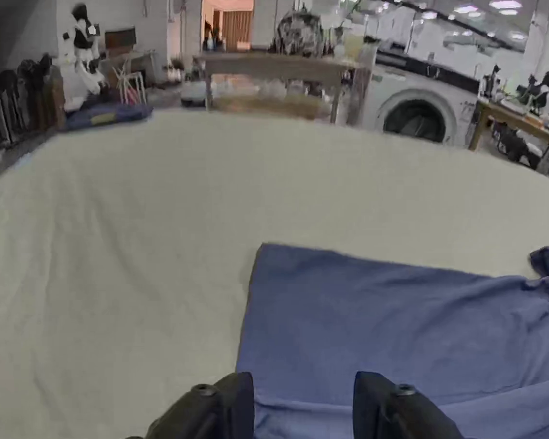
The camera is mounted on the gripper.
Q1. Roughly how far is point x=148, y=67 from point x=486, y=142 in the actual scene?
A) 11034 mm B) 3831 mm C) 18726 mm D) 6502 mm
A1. D

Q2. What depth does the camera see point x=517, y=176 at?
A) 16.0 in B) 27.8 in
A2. B

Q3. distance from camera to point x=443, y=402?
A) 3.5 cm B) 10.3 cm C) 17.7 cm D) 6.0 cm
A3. C

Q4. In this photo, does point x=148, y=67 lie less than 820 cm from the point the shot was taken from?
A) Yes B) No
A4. A

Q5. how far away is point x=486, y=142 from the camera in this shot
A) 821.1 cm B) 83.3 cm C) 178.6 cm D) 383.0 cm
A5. D

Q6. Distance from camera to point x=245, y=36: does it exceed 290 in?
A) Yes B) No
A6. B

